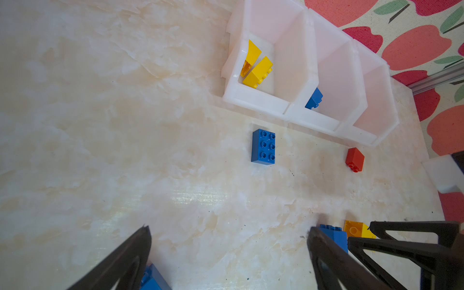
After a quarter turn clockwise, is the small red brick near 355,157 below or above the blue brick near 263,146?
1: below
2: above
1: below
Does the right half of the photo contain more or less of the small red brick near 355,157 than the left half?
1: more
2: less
1: more
